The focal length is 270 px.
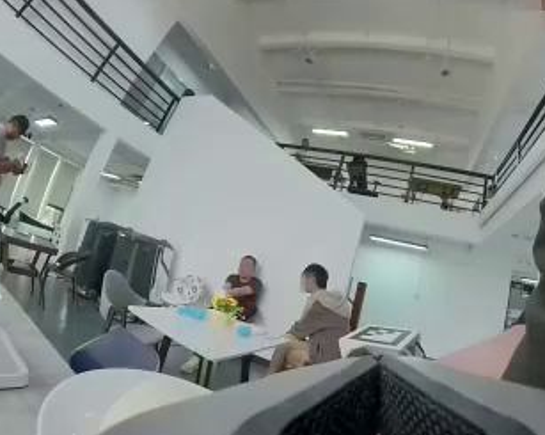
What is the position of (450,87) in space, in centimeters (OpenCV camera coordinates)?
(339.5, -275.3, 429.6)

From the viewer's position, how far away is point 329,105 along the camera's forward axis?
21.516ft

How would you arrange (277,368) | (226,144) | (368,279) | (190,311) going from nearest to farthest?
(190,311) < (277,368) < (226,144) < (368,279)

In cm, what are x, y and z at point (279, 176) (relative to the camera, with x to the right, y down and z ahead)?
(7.8, -51.2, 343.5)

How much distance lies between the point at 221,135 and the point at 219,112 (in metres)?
0.484

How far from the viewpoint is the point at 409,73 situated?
14.950 feet

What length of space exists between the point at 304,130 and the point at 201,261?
18.866 ft

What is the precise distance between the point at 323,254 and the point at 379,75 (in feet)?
14.238

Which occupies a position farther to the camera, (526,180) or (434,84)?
(434,84)

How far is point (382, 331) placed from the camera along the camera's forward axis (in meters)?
0.244

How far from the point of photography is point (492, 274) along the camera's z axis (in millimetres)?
3743

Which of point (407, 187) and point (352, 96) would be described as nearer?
point (407, 187)

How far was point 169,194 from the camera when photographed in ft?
13.484

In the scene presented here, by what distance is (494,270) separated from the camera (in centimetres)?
374.1

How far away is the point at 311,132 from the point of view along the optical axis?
7808 millimetres

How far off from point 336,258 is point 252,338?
5.263 feet

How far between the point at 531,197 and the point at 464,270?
2795 millimetres

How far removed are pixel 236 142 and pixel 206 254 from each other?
1.576m

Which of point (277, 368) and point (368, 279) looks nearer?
point (277, 368)

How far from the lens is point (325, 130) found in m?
7.457

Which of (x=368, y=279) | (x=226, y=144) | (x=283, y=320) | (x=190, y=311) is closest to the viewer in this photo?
(x=190, y=311)

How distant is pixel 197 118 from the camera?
442.6cm

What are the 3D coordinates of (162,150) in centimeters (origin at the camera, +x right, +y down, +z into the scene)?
(-182.8, -107.5, 452.3)
